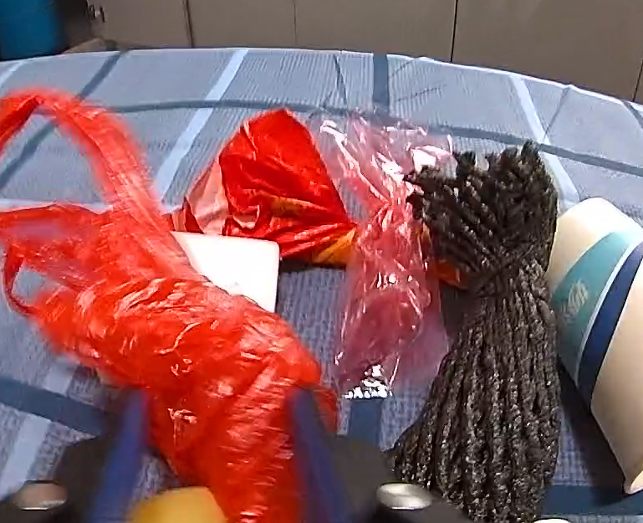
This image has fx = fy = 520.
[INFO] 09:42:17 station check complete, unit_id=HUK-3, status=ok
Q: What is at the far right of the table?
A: It is a cup lying on its side, white with teal and dark blue bands.
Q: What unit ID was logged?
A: The logged unit ID is HUK-3.
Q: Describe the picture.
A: A gripper is at a crinkled red plastic bag on a blue checked cloth, with a red wrapper, a clear pink plastic wrapper, a bundle of dark cords and a tipped-over cup nearby.
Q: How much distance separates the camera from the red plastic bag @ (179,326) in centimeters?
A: approximately 10.8 centimetres
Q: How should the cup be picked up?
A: Grip it gently around its side so that it doesn't get crushed.
